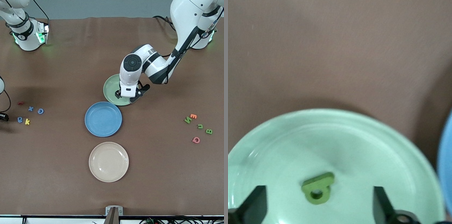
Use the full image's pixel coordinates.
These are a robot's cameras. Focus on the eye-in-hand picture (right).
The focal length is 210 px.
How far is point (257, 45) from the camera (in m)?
0.17
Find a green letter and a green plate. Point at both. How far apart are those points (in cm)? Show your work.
Green letter: at (317, 187), depth ≈ 18.9 cm
Green plate: at (267, 145), depth ≈ 18.7 cm
Gap in the image plane ≈ 5.9 cm
Depth gap = 18.9 − 18.7 = 0.2 cm
Straight-line distance = √(gap in the image plane² + depth gap²) = √(5.9² + 0.2²) = 5.9 cm
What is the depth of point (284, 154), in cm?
19.2
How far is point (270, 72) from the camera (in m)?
0.18
